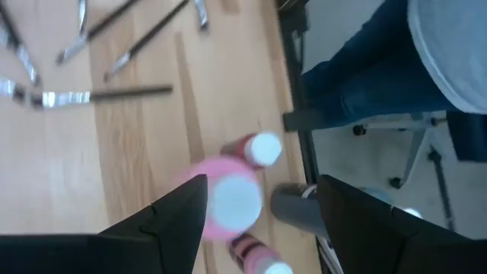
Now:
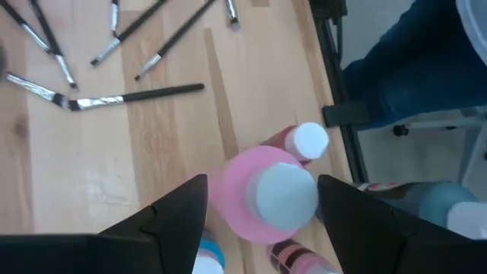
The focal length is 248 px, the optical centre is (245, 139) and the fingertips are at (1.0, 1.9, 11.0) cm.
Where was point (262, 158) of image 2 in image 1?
[221, 169]
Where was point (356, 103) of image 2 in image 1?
[312, 112]
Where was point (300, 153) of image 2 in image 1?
[256, 160]
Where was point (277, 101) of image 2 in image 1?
[241, 106]
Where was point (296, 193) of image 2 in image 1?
[245, 199]
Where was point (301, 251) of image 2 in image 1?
[254, 244]
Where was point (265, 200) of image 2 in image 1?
[221, 207]
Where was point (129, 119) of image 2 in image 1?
[97, 119]
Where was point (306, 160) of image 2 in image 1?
[261, 166]
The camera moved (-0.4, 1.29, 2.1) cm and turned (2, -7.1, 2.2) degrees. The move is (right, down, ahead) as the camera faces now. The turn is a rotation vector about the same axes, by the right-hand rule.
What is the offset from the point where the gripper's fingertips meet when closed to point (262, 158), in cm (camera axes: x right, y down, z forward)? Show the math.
Same point in image 1: (221, 169)
Lens distortion: small
Corrected for the turn = (221, 169) rotated by (-2, 7.1, -2.2) degrees = (253, 178)
Parallax in y = 178 - 158 = 20 px
Pixels from centre = 178 - 139 = 39 px
Depth = (focal length × move down - pixels from centre × move ahead) / parallax = (248 × 1.29 - 39 × 2.1) / 20 = (319.92 - 81.9) / 20 = 238.02 / 20 = 11.9 cm
Right of the camera = (x - centre x) × depth / focal length = (262 - 245) × 11.9 / 248 = 0.8 cm
Down from the camera = (y - centre y) × depth / focal length = (158 - 139) × 11.9 / 248 = 0.9 cm
Offset = (right, down, depth) - fingertips = (0.8, 0.9, 11.9) - (1.0, 1.9, 11.0) = (-0.2, -1.0, 0.9) cm
Is that point where the fingertips would close? maybe
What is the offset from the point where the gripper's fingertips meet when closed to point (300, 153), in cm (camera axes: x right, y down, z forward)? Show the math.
Same point in image 1: (256, 160)
Lens distortion: small
Corrected for the turn = (256, 160) rotated by (-2, 7.1, -2.2) degrees = (288, 168)
Parallax in y = 168 - 153 = 15 px
Pixels from centre = 168 - 139 = 29 px
Depth = (focal length × move down - pixels from centre × move ahead) / parallax = (248 × 1.29 - 29 × 2.1) / 15 = (319.92 - 60.9) / 15 = 259.02 / 15 = 17.3 cm
Right of the camera = (x - centre x) × depth / focal length = (300 - 245) × 17.3 / 248 = 3.8 cm
Down from the camera = (y - centre y) × depth / focal length = (153 - 139) × 17.3 / 248 = 1.0 cm
Offset = (right, down, depth) - fingertips = (3.8, 1.0, 17.3) - (1.0, 1.9, 11.0) = (2.8, -0.9, 6.3) cm
Is that point where the fingertips would close? no
